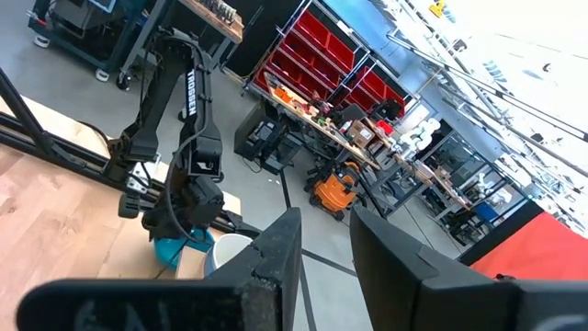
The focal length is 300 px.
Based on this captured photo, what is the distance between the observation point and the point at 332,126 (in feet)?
12.138

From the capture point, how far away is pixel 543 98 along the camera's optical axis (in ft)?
13.241

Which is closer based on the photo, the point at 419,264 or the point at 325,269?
the point at 419,264

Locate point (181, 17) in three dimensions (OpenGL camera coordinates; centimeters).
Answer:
(-107.7, 143.0, -280.1)

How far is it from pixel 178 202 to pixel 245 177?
2427 mm

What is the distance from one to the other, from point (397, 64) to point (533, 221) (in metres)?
3.227

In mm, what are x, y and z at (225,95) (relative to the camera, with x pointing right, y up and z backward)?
(-1007, 1053, -4309)

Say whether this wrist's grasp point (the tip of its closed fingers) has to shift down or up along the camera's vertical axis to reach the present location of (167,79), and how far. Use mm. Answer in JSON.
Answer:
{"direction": "up", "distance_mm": 209}

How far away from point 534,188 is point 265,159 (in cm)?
452.2

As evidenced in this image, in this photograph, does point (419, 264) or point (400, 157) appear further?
point (400, 157)

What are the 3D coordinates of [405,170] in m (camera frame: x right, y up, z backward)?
(1.445, -0.036, -3.874)

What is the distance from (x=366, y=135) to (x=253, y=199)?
70.81 inches

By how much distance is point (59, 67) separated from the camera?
92.41 inches

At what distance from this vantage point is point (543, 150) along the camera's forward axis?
4670 mm

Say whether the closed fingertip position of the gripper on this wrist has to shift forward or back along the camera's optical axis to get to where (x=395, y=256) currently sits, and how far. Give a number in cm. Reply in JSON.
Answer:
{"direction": "back", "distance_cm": 4.1}

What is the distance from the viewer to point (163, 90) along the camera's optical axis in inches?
25.63

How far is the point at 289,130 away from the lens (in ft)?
10.659

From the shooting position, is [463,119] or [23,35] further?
[463,119]

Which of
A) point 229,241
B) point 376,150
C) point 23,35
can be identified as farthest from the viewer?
point 376,150

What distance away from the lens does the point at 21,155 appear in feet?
2.119

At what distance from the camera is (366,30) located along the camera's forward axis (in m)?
4.967

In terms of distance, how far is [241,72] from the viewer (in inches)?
183.46

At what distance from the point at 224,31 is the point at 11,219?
2244 mm

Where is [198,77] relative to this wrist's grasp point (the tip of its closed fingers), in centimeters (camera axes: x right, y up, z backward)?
(-19.9, 19.5, -47.3)

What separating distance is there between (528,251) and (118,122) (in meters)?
5.065

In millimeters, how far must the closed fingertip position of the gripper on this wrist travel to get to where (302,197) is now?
3374

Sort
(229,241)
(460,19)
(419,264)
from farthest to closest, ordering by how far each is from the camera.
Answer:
(460,19)
(229,241)
(419,264)
